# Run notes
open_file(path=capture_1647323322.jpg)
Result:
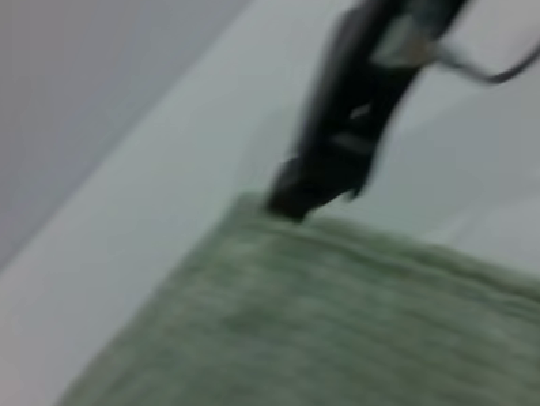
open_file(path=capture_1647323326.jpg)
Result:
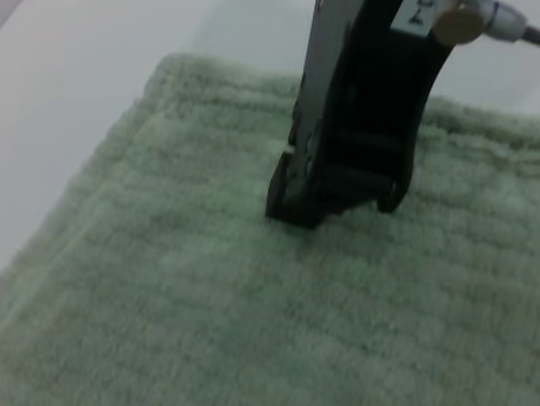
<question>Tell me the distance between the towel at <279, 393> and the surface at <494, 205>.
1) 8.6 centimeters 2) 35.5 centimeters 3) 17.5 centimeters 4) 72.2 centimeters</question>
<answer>1</answer>
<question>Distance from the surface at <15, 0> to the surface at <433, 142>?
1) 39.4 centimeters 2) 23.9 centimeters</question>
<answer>2</answer>
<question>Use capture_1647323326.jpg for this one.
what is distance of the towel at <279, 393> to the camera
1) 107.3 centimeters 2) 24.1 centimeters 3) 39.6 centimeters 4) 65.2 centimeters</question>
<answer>2</answer>
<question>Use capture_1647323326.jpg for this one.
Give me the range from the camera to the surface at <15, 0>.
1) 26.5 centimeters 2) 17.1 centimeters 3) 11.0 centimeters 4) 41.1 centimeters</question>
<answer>4</answer>
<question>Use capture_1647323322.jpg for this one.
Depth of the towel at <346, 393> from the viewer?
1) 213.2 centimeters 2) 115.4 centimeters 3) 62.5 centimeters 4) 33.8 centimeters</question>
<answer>4</answer>
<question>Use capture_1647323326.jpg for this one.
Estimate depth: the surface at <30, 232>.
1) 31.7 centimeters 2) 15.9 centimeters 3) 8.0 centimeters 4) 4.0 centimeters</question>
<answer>1</answer>
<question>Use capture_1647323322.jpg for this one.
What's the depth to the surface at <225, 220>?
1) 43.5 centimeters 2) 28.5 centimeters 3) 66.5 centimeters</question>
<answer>1</answer>
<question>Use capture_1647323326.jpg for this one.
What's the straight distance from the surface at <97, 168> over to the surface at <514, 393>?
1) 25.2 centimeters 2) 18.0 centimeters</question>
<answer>2</answer>
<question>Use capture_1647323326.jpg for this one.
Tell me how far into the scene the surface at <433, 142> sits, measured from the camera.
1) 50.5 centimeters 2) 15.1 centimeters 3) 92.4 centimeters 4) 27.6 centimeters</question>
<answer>4</answer>
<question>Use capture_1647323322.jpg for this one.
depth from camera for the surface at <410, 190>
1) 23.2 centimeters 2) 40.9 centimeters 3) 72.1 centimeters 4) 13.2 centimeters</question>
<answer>2</answer>
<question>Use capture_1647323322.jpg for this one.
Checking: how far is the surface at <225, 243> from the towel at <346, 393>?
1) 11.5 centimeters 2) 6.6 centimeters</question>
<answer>1</answer>
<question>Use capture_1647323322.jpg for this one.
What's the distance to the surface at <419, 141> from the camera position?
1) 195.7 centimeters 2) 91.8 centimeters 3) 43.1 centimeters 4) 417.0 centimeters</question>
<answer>3</answer>
